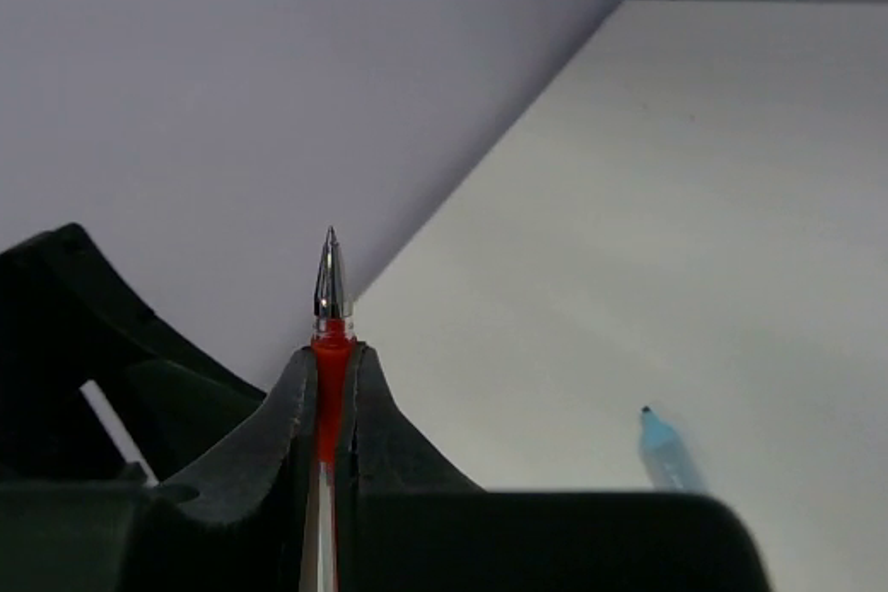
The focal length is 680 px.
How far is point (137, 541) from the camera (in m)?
0.033
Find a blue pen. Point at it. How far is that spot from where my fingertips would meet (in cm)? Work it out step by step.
Where the fingertips would meet: at (338, 366), depth ≈ 14.9 cm
Blue pen: at (671, 470), depth ≈ 38.1 cm
Forward = object depth − fingertip depth = 38.1 − 14.9 = 23.2 cm
Right of the fingertips ≈ 18.1 cm
Down from the fingertips ≈ 8.9 cm
Straight-line distance = √(forward² + right² + down²) = √(23.2² + 18.1² + 8.9²) = 30.7 cm
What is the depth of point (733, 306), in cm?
43.5
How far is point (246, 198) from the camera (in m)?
0.623
